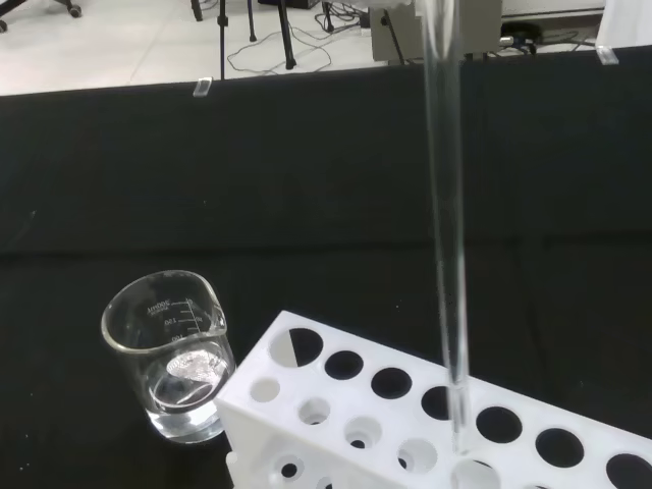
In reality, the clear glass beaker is 67 millimetres wide.
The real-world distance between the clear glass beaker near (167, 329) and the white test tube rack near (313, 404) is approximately 146 millimetres.
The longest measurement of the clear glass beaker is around 114 millimetres.
